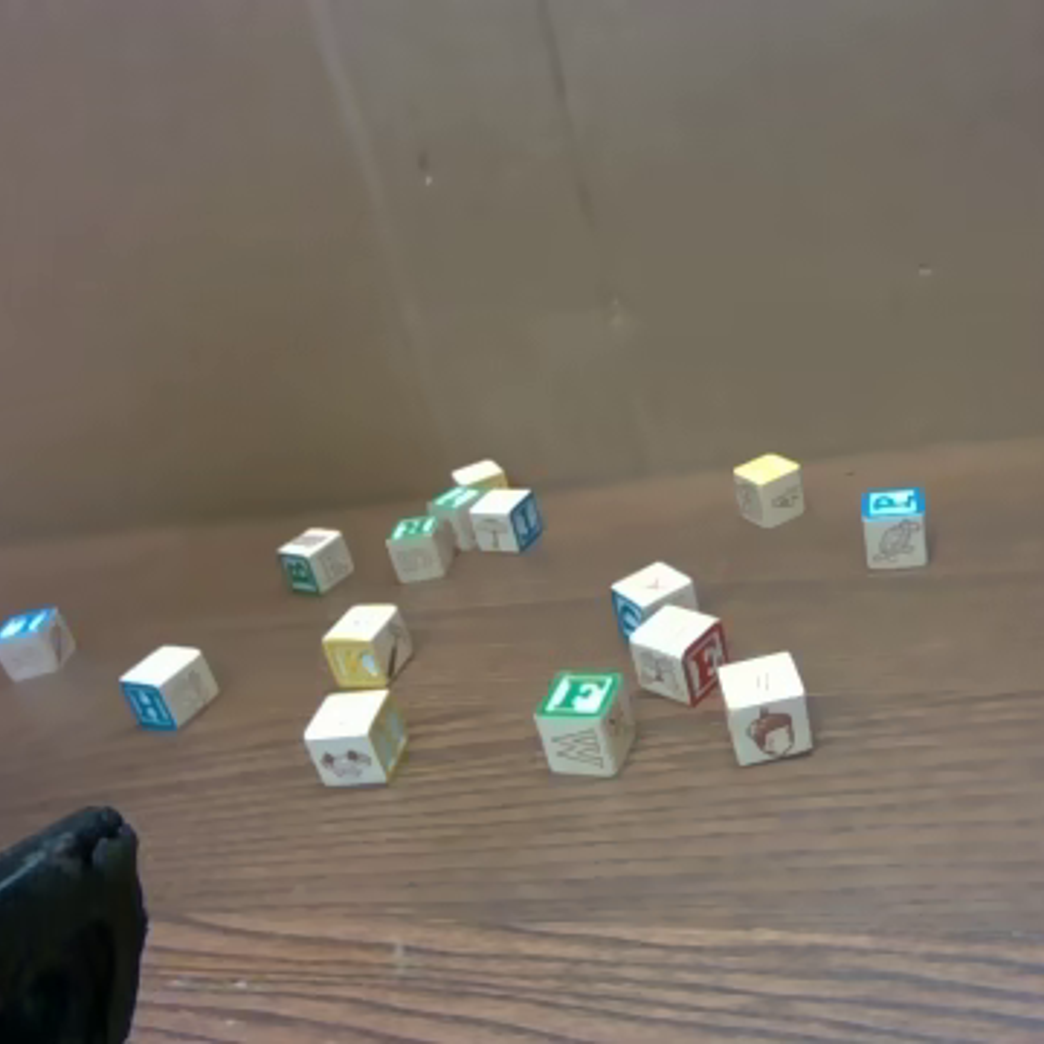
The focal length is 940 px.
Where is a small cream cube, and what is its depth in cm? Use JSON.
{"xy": [355, 735], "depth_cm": 39.9}
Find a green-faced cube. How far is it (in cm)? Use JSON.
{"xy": [419, 537], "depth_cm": 57.0}
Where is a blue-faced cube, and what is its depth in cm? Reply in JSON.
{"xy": [33, 642], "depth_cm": 56.3}
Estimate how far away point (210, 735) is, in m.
0.475
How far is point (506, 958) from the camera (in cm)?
31.5
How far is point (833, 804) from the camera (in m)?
0.347
